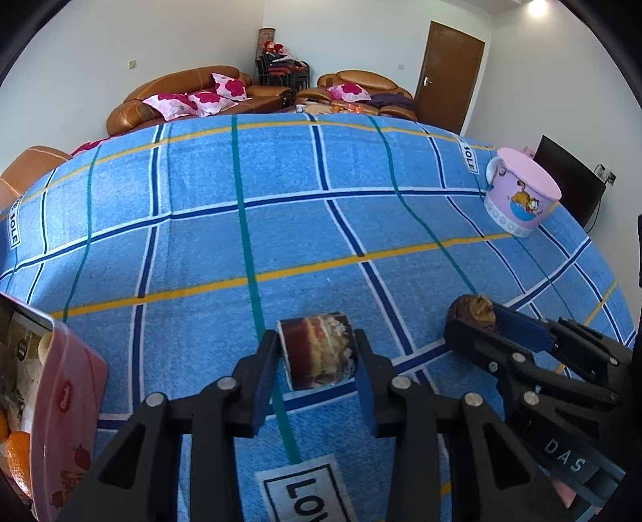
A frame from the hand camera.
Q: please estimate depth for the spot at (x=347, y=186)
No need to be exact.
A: Maybe 0.22m.
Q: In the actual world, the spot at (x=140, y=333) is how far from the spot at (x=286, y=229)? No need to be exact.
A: The distance is about 0.13m.
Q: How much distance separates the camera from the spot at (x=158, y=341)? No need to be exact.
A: 0.12m, roughly.
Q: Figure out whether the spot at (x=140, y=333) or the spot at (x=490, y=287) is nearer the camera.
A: That would be the spot at (x=140, y=333).
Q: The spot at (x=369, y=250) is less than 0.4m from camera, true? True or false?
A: True.
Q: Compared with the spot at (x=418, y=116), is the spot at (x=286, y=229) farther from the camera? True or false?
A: False.
